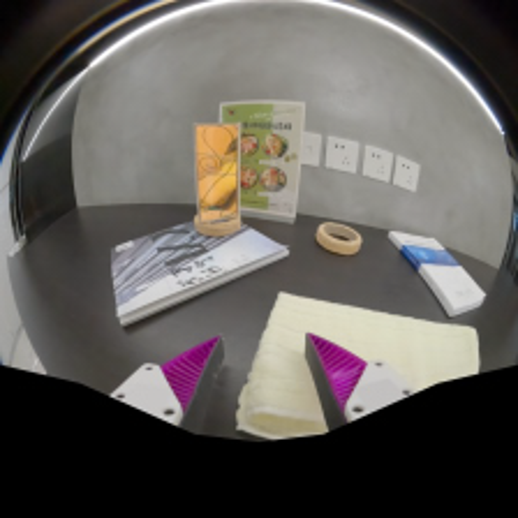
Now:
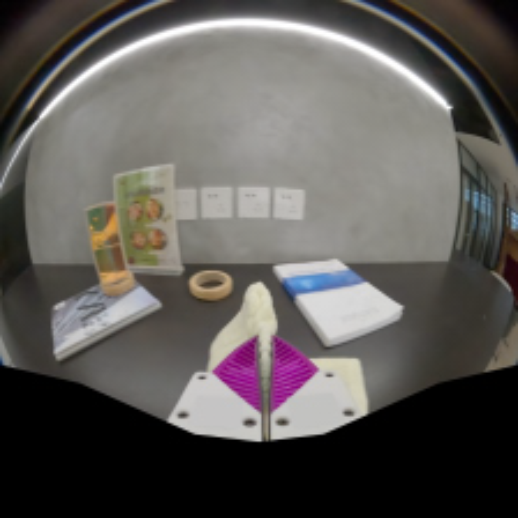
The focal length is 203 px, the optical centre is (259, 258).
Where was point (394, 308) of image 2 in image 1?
[481, 295]
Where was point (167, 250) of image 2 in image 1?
[283, 194]
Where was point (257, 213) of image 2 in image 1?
[379, 176]
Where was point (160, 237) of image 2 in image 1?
[278, 177]
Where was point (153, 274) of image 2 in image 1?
[260, 218]
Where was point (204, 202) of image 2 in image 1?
[330, 151]
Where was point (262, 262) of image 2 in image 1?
[374, 226]
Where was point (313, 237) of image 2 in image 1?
[420, 211]
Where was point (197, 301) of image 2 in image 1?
[325, 253]
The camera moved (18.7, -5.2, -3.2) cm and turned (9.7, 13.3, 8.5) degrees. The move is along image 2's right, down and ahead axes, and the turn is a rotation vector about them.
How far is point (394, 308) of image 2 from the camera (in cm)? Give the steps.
In image 1: (481, 295)
Lens distortion: too large to triangulate
Depth by eye ≈ 36.5 cm
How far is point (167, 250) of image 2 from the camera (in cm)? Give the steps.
In image 1: (283, 194)
Lens distortion: too large to triangulate
Depth by eye ≈ 53.5 cm
